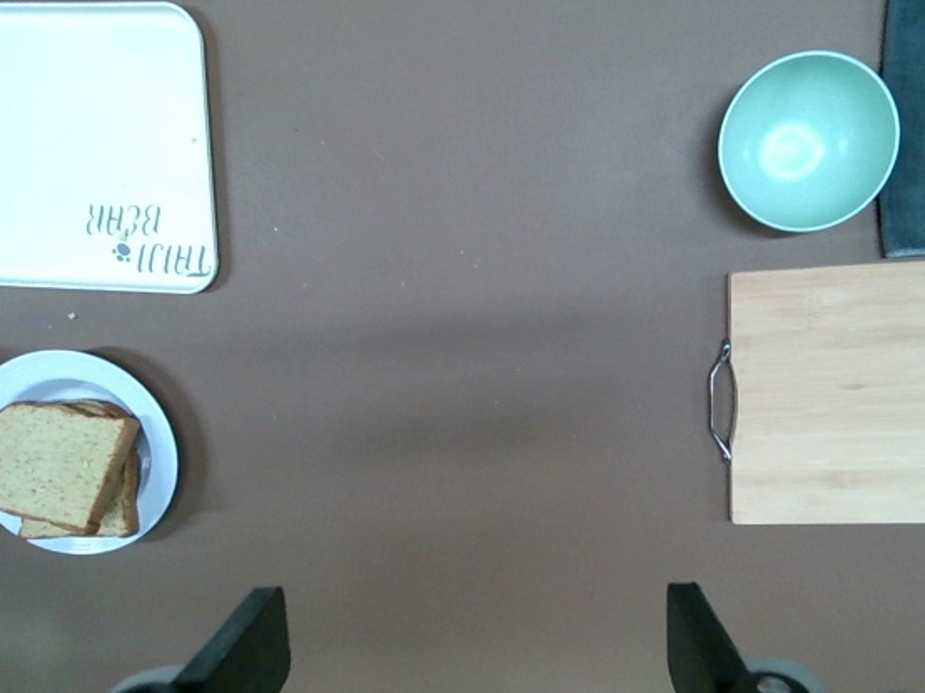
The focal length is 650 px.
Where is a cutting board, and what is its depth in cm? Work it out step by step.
Pixel: (879, 403)
Edges: (889, 260), (892, 521)
Size in the image = √((892 - 889)² + (521 - 260)²) = 261 px
True size ≈ 23.7 cm
Distance = focal length × true size / size in the image = 650 × 23.7 / 261 = 59.0 cm
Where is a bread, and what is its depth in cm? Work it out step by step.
Pixel: (55, 456)
Edges: (39, 520), (68, 403)
Size in the image = √((68 - 39)² + (520 - 403)²) = 121 px
True size ≈ 11.6 cm
Distance = focal length × true size / size in the image = 650 × 11.6 / 121 = 62.3 cm
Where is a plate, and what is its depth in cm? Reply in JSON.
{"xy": [55, 374], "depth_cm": 65.3}
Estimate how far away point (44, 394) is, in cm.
66.8
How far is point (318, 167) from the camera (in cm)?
60.4
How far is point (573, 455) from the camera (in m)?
0.62
